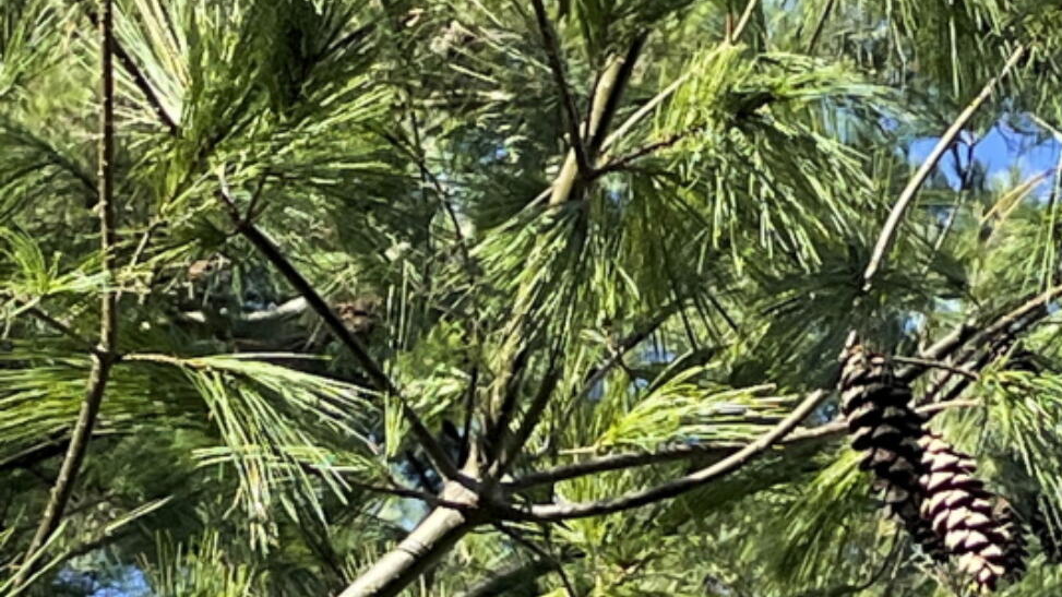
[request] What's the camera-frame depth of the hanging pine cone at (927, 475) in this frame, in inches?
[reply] 59.6 inches
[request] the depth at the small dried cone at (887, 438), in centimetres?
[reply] 150.7 centimetres
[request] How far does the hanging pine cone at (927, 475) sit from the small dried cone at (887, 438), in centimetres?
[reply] 2.7 centimetres
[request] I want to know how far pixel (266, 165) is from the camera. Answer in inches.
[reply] 57.1 inches
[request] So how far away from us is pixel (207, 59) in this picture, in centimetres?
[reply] 146.1 centimetres
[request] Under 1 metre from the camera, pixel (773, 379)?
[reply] No
